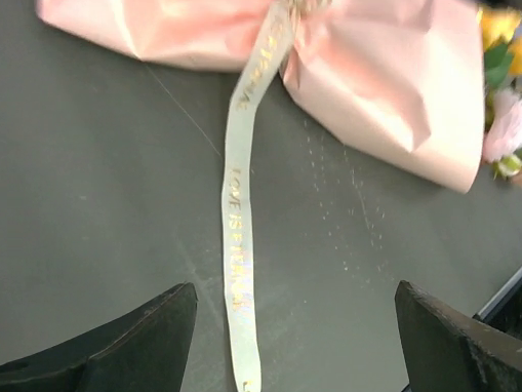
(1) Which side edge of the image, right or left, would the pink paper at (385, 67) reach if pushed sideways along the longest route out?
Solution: left
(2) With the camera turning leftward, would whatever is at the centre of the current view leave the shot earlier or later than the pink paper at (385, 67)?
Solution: later
